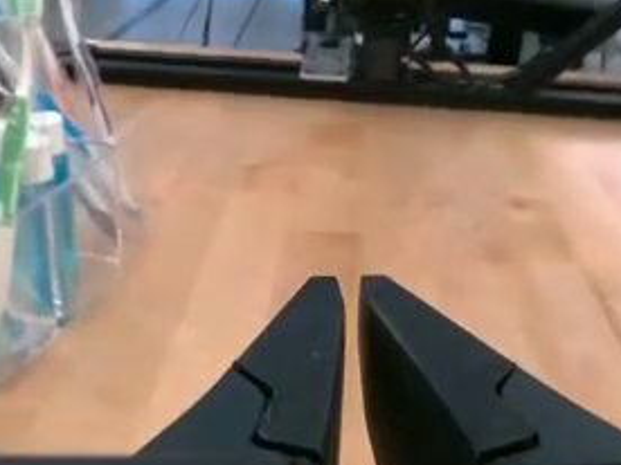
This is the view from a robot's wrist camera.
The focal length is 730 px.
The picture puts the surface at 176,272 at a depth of 16.2 inches.
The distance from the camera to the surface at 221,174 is 20.8 inches.
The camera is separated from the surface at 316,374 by 3.0 inches.
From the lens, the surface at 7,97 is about 12.9 inches away.
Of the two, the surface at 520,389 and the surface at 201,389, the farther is the surface at 201,389.
